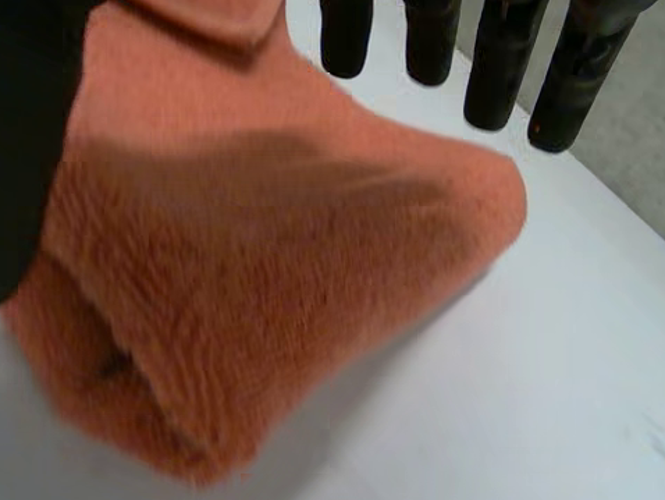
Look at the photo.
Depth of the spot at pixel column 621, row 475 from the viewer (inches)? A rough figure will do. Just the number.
9

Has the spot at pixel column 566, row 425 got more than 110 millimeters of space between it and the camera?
yes

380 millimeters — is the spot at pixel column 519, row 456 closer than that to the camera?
yes

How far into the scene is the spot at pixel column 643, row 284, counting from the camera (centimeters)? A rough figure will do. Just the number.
42

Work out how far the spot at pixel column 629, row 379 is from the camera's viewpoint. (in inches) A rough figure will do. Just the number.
11

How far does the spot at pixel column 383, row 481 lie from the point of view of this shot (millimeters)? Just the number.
157

